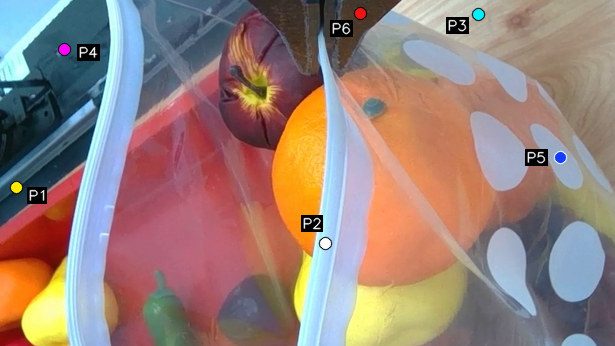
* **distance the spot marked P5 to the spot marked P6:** 12.3cm
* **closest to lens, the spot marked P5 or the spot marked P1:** The spot marked P5
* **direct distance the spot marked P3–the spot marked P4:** 41.3cm
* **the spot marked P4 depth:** 53.7cm
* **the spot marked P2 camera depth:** 10.3cm
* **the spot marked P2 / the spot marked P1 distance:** 57.8cm
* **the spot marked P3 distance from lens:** 34.1cm
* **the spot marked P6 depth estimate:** 9.7cm
